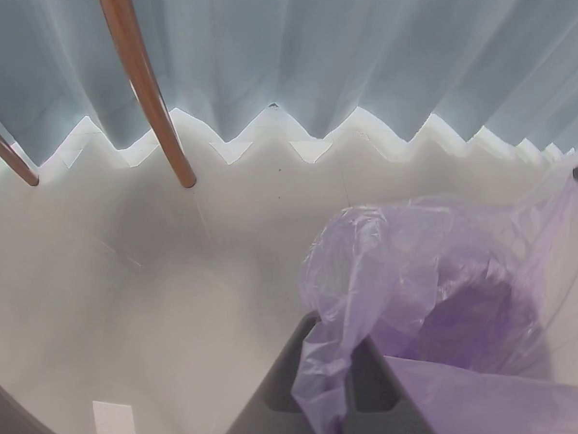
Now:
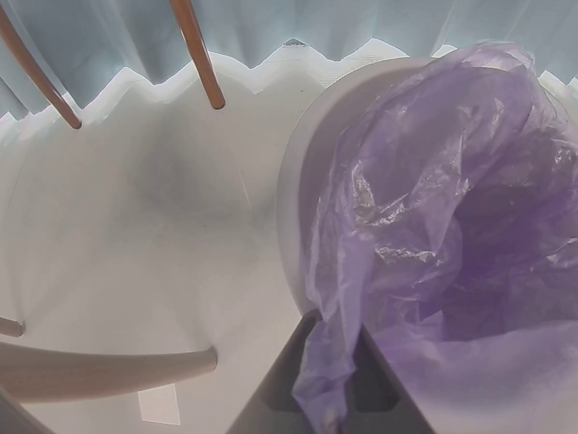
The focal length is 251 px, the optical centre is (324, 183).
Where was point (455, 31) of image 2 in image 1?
[443, 102]
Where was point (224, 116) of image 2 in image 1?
[195, 191]
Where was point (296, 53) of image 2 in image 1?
[277, 119]
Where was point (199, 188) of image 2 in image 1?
[170, 286]
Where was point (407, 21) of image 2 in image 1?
[399, 96]
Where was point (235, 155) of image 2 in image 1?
[207, 250]
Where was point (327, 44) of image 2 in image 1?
[312, 120]
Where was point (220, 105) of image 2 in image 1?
[191, 183]
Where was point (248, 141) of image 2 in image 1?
[221, 232]
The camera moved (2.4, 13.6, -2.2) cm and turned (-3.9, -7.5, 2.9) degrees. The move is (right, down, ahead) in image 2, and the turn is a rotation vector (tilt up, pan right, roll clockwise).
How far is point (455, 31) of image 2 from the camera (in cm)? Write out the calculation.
Match in image 1: (443, 102)
Lens distortion: too large to triangulate
Depth ≈ 55.6 cm
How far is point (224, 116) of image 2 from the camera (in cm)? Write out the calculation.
Match in image 1: (195, 191)
Lens distortion: too large to triangulate
Depth ≈ 45.9 cm
